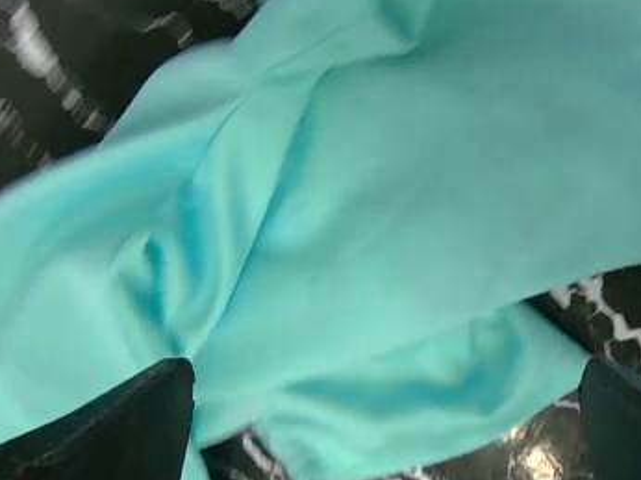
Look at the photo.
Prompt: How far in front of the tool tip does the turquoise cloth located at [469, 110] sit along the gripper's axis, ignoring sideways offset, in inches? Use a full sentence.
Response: The axial distance from the jaws to the turquoise cloth located at [469, 110] is 4.6 in.

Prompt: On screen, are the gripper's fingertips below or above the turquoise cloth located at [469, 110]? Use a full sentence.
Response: In the photo, the gripper's fingertips are below the turquoise cloth located at [469, 110].

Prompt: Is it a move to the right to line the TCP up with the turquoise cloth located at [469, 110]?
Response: Yes.

